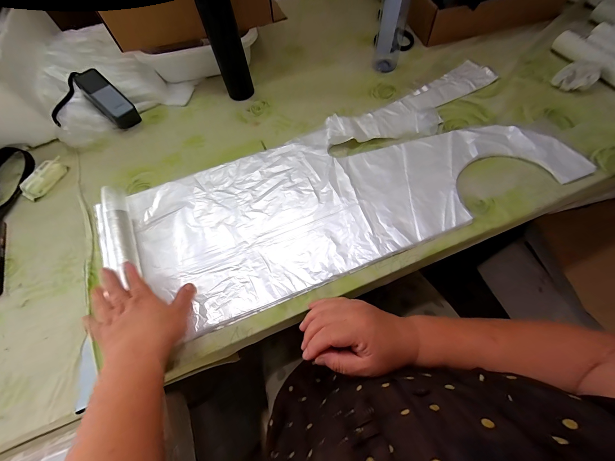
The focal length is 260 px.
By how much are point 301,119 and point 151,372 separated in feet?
1.751

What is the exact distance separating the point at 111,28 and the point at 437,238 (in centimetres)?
79.3

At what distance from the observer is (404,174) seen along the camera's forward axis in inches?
19.23

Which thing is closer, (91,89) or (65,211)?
(65,211)

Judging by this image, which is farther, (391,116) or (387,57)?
(387,57)

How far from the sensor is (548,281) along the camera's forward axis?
2.456 ft

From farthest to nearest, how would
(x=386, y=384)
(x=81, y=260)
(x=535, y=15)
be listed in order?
(x=535, y=15) > (x=81, y=260) > (x=386, y=384)

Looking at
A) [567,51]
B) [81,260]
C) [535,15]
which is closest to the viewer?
[81,260]

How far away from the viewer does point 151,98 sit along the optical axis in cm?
63.1

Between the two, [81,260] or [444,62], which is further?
[444,62]

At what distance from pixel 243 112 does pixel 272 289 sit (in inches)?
16.84

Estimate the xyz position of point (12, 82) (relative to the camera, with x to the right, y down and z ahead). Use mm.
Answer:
(-580, -291, 507)

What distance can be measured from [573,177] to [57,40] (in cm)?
118.8

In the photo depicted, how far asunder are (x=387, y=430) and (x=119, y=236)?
47.0 cm

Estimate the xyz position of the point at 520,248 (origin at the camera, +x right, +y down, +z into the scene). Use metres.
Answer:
(0.670, 0.057, 0.815)

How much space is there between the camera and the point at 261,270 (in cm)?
42.8

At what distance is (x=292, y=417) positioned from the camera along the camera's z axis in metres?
0.364

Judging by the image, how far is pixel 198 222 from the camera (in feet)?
1.552

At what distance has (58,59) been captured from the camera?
62.0 centimetres

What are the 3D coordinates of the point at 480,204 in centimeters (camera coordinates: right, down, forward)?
(30.6, -4.7, 45.7)

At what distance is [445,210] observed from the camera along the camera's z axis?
0.446 metres

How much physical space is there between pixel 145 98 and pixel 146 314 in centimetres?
54.8

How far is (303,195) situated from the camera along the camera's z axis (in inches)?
19.19
